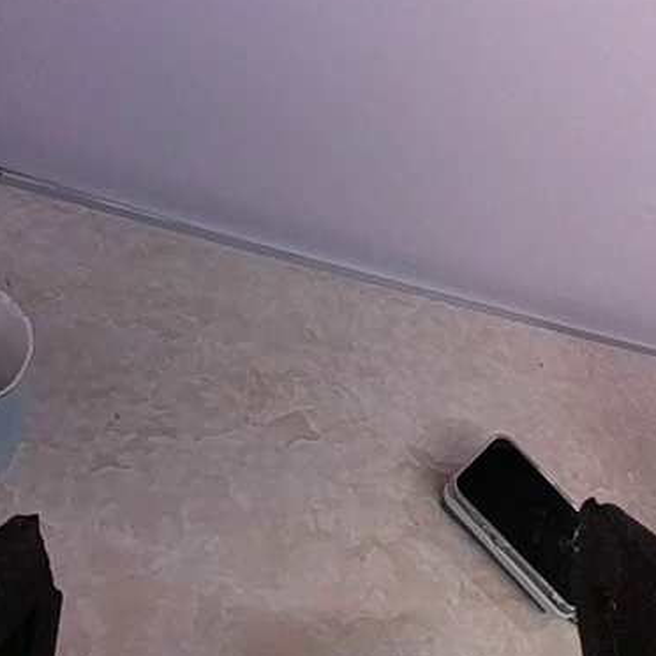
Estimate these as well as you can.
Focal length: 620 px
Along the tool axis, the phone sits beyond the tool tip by 22.9 cm.
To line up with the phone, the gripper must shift right.
